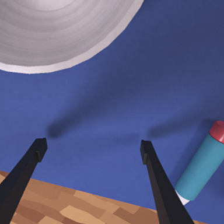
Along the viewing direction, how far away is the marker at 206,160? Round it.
0.13 m
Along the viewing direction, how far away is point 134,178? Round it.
0.16 m
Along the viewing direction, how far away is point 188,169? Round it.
0.15 m
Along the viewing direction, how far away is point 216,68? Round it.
0.12 m
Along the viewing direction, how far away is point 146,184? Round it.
0.16 m
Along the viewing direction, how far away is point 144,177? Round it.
0.16 m
